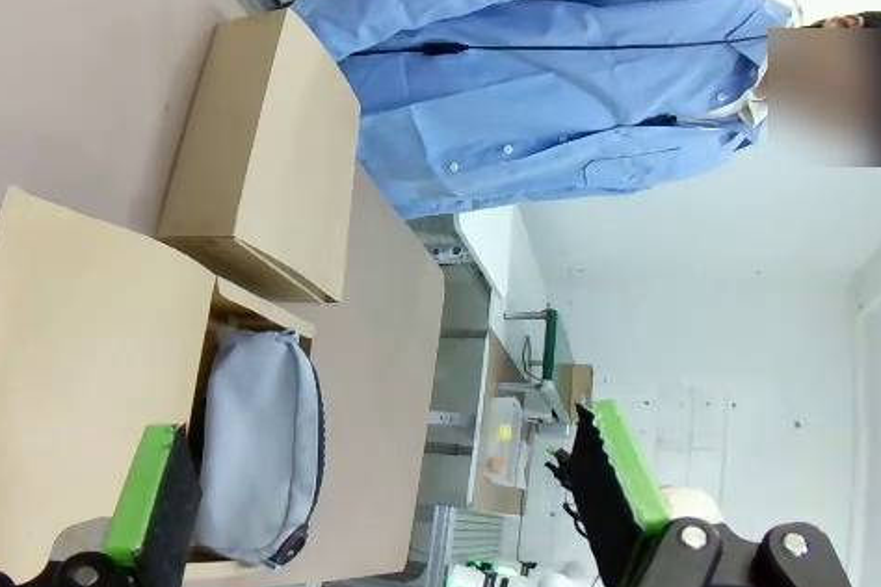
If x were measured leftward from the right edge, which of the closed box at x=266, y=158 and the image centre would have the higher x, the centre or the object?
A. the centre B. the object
B

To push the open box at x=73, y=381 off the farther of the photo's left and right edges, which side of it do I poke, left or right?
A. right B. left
B

